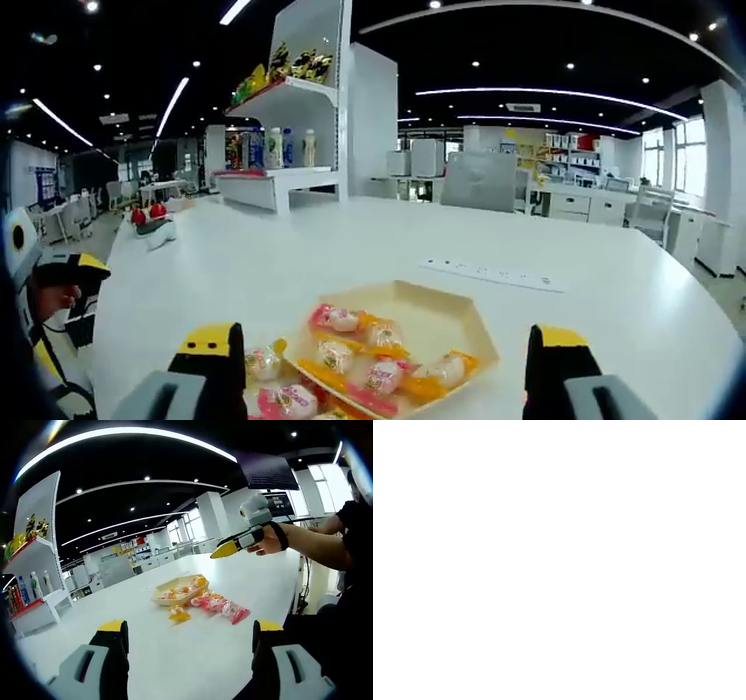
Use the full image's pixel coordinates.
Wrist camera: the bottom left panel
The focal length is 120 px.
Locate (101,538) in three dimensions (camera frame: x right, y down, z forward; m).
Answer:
(-4.470, -1.181, 4.900)

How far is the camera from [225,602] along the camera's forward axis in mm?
261

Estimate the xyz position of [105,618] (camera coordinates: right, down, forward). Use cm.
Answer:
(-33.5, 21.9, 36.2)

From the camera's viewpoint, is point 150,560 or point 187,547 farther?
point 187,547

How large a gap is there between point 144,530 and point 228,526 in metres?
3.909

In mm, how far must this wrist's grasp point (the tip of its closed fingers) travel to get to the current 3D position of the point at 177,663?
119

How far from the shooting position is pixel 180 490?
12.644 ft

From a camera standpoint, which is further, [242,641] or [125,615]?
[125,615]

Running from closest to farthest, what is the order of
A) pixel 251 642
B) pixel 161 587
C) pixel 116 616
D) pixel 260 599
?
1. pixel 251 642
2. pixel 260 599
3. pixel 116 616
4. pixel 161 587

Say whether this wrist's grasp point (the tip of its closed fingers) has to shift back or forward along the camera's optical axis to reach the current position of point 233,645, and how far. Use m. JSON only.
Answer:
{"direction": "forward", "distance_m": 0.035}

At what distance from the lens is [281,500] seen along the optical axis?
28.43 inches

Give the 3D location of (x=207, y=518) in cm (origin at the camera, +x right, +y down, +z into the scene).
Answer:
(63.7, -162.5, 432.5)

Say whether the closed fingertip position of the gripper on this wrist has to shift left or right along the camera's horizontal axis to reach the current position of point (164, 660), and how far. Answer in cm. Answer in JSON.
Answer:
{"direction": "left", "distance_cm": 4.3}

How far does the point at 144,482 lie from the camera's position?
2.719 metres

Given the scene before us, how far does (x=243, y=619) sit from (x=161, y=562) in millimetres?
2509

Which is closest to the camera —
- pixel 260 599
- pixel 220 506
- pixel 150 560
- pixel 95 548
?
pixel 260 599

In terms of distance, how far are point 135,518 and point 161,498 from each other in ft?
5.446

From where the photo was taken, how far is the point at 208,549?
142.60 inches

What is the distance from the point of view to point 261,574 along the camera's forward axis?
0.381 m

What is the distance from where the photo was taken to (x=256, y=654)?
0.186 feet

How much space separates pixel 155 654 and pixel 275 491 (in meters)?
1.245

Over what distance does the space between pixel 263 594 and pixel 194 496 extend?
16.700 feet

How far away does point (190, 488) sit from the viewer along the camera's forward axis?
151.36 inches

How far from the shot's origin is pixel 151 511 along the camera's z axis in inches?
191.92

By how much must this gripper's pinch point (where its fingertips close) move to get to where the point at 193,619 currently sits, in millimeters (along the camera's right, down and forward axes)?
(9, 85, 145)

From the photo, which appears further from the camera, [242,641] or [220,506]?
[220,506]

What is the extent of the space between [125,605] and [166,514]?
5529 mm
